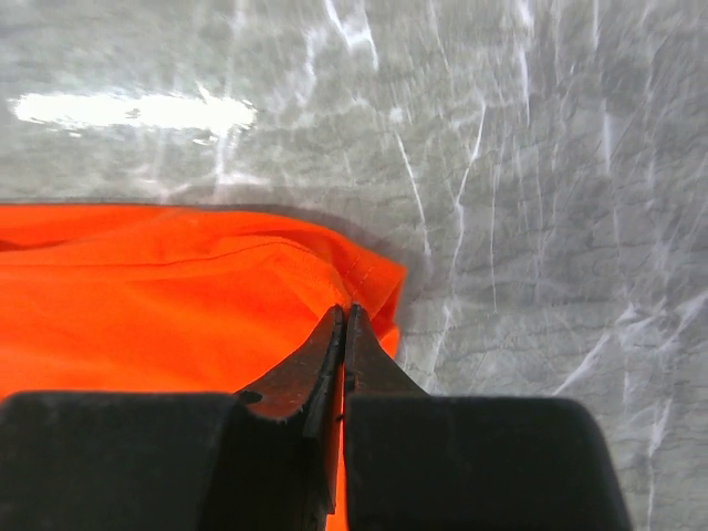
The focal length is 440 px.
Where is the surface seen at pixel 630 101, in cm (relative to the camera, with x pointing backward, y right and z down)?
(-15.5, 9.6, -5.8)

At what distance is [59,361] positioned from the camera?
0.18 metres

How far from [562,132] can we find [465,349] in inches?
3.75

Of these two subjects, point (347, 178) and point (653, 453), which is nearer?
point (347, 178)

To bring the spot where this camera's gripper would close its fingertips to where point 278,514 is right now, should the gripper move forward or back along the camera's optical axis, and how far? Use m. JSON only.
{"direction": "back", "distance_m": 0.096}

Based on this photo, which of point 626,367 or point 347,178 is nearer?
point 347,178

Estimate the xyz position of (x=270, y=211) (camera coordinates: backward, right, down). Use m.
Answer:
(-0.173, -0.037, -0.020)

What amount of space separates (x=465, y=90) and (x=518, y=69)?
0.02 metres

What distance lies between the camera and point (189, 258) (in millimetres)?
167

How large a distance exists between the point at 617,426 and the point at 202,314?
192mm

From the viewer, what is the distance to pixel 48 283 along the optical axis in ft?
0.56

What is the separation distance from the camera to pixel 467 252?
17.5 cm

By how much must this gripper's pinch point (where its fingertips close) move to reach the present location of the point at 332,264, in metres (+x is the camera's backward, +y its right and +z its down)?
(-0.017, -0.006, -0.018)

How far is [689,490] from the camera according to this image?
210 mm

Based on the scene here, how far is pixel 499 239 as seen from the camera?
0.568ft

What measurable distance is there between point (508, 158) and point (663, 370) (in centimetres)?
11.9

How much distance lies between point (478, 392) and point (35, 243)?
195 mm

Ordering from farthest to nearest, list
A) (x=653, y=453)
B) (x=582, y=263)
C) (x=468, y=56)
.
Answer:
(x=653, y=453) → (x=582, y=263) → (x=468, y=56)

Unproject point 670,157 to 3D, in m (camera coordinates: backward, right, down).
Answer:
(-0.160, 0.115, -0.039)

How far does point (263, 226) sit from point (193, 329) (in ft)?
0.17

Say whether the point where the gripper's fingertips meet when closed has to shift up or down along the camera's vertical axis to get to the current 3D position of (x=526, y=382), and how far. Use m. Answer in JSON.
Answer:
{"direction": "down", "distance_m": 0.035}

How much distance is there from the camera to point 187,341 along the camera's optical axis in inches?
7.01

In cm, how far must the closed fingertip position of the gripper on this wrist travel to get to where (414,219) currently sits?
4.9

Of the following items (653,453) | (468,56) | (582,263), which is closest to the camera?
(468,56)

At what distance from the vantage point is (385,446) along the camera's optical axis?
0.104ft

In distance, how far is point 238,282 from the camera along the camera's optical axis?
16.9 cm
